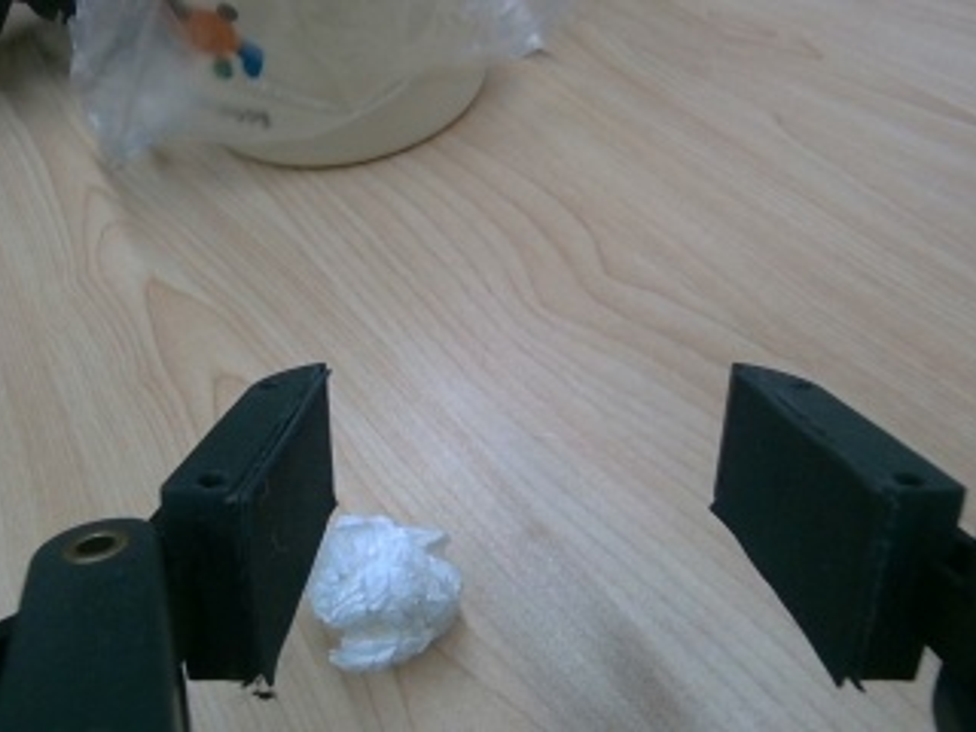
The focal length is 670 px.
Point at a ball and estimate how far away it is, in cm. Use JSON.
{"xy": [382, 590], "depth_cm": 14.1}
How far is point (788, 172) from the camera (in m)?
0.24
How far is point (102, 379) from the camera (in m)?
0.21
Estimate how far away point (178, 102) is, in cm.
24.8
